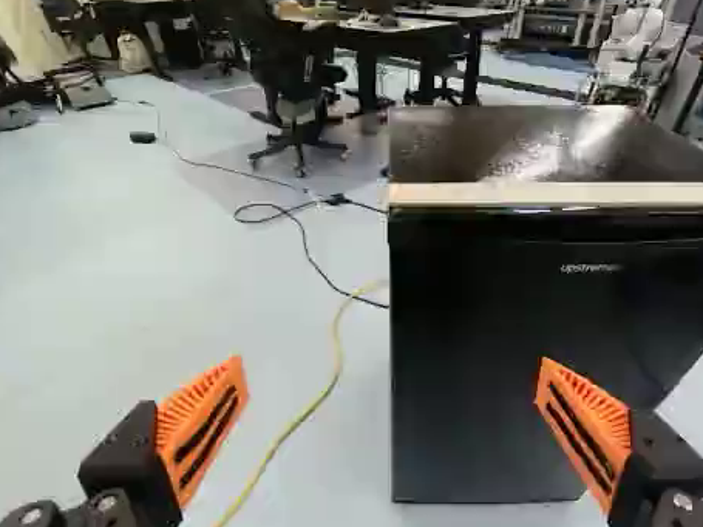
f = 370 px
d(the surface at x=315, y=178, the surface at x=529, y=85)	123in
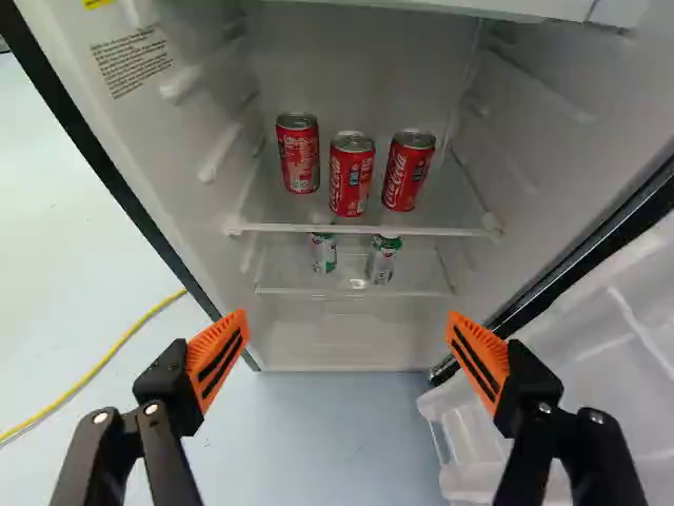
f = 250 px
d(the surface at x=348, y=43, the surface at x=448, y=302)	20in
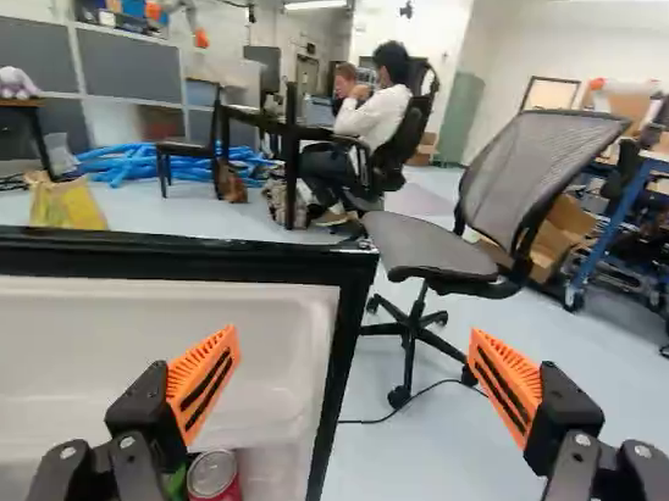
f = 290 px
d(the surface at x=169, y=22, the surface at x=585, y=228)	170in
